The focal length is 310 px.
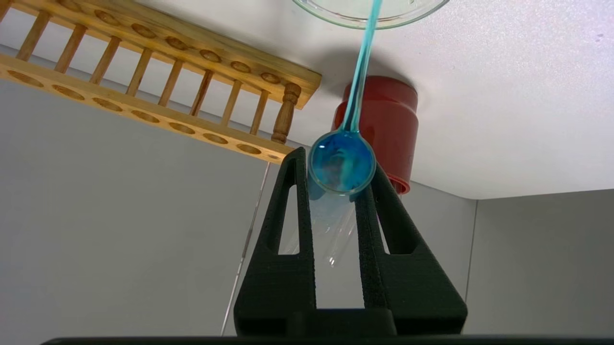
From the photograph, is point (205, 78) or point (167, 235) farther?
point (167, 235)

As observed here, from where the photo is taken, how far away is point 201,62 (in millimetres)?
295

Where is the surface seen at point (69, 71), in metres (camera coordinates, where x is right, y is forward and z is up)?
(-0.322, 0.422, 0.136)

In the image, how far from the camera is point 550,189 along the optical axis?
43.4cm

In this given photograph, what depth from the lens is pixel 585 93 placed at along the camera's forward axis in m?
0.229

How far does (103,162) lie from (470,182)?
544 mm

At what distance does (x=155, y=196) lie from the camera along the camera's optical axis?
431 millimetres

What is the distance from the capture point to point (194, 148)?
45.6 centimetres

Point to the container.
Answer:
(408, 12)

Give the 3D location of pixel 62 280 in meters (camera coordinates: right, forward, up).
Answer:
(-0.306, 0.387, -0.139)

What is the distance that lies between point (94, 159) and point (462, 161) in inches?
19.46

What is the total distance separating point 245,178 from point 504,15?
1.218 feet

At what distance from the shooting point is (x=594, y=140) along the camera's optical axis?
28.7 cm

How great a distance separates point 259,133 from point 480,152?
0.308 meters

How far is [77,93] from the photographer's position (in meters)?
0.250

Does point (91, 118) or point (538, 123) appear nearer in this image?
point (538, 123)

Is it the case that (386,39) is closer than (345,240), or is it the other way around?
(386,39)

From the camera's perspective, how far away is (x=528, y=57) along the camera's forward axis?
0.208 m
